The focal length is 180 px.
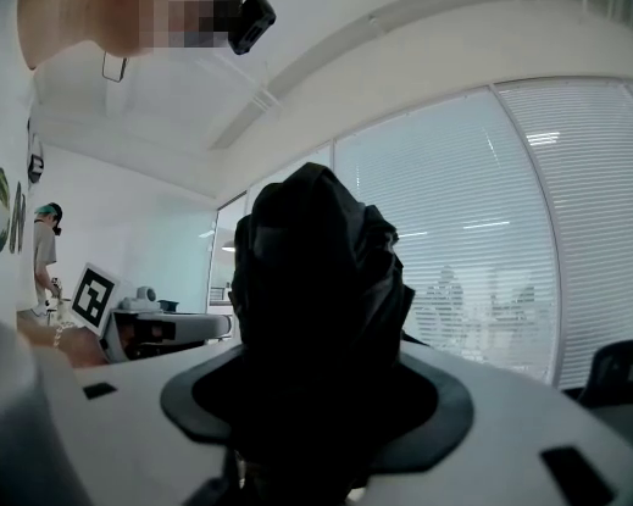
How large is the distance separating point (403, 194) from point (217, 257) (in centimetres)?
258.4

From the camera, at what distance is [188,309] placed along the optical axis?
2.208 meters

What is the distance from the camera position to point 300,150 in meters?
1.547

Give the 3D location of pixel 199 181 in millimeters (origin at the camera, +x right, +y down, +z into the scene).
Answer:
(-1829, -1103, 2495)

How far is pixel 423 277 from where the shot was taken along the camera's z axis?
81.4cm

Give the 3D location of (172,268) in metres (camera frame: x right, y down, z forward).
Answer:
(-1.929, 0.220, 2.130)

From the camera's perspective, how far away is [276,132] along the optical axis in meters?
1.879

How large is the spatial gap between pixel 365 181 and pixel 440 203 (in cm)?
48.8

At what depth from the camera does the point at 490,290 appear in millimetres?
603

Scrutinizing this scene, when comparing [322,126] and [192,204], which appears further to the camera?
[192,204]

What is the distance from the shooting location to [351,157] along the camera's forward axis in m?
1.197

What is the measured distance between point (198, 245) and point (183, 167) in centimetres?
125.3

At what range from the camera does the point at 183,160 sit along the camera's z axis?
2.346 m

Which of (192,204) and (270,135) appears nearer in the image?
(270,135)

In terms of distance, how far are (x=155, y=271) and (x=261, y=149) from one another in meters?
2.063

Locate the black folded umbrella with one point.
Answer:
[315,281]

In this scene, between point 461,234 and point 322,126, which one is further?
point 322,126

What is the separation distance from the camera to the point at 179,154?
2.306 metres
